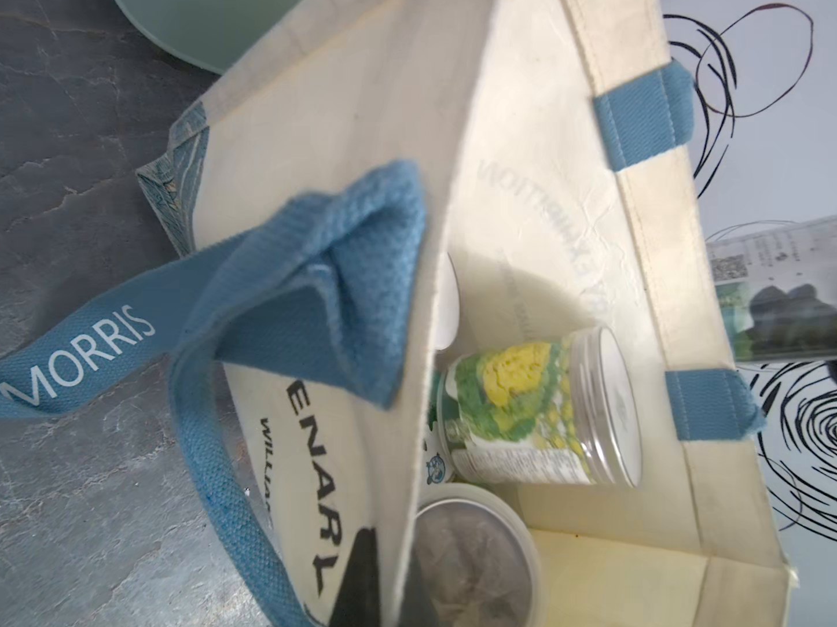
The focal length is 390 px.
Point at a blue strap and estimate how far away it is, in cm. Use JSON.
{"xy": [644, 114], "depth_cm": 18.6}
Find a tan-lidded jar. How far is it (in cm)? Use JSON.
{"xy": [536, 404], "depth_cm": 22.2}
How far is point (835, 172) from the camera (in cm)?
48.6
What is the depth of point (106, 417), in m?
0.223
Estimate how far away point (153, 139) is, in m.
0.253
